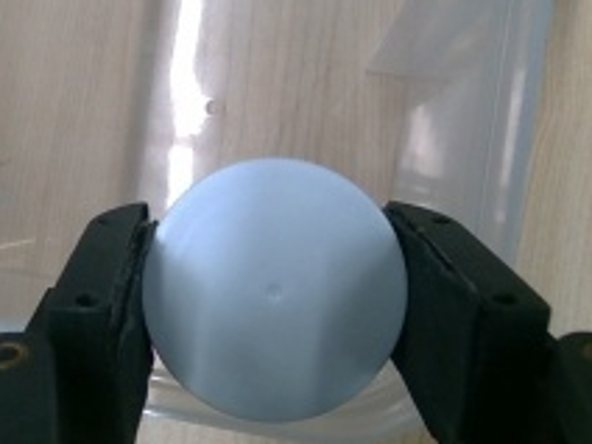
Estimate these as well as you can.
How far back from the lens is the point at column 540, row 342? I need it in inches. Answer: Around 3.0 in
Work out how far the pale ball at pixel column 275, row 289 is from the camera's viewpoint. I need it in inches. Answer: Around 3.4 in
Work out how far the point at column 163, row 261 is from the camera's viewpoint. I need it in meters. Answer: Around 0.087 m
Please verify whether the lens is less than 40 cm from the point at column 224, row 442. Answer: Yes
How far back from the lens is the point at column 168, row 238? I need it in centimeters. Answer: Around 8.8 cm
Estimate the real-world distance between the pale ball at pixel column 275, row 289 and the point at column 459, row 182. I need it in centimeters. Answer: Around 15.4 cm
